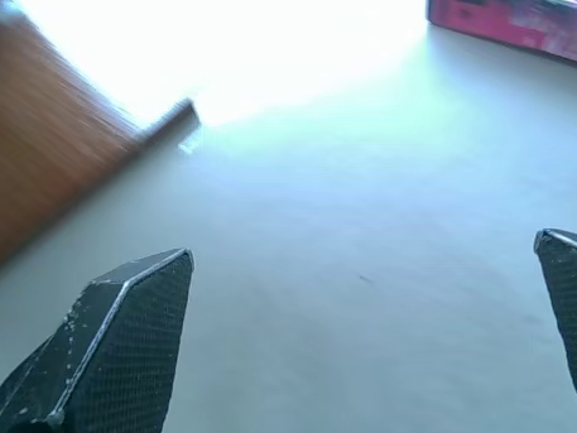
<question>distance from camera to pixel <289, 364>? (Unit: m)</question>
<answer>About 0.134 m.</answer>
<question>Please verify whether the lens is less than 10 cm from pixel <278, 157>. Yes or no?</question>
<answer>No</answer>
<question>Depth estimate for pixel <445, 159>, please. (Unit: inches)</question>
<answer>Approximately 7.0 in.</answer>
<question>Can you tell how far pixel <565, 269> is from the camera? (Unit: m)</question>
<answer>Roughly 0.087 m from the viewpoint.</answer>
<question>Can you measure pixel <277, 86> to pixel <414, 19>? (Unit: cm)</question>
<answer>About 7.6 cm apart.</answer>
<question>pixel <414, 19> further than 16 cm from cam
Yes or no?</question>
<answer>Yes</answer>
